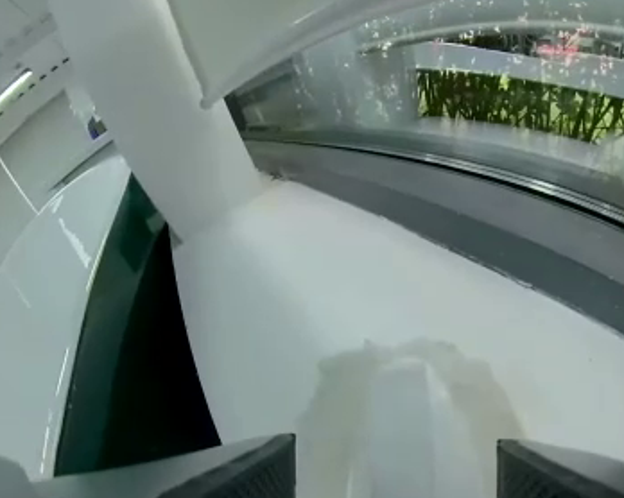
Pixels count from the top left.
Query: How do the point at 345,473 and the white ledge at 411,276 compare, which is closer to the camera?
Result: Of the two, the point at 345,473 and the white ledge at 411,276, the one nearest the camera is the point at 345,473.
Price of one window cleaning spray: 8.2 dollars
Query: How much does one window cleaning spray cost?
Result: It costs 8.2 dollars.
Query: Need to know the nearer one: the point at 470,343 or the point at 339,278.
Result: In the depth comparison of the point at 470,343 and the point at 339,278, the closer one is the point at 470,343.
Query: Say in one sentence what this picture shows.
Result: A close view of a smooth white surface beside a window, with the dark ends of a gripper at the bottom edge.
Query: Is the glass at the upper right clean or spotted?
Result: It is spotted with lots of small pale marks.
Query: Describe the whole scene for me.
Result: A white surface with a faint brownish stain runs alongside a window with a grey frame, and green plants can be seen outside. A white post rises at the upper left, and beside it is a glossy white surface with a dark green side. Two gripper fingers with dark ridged pads reach in from the bottom.
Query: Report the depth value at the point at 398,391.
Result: In this image, the depth of the point at 398,391 is roughly 0.180m.
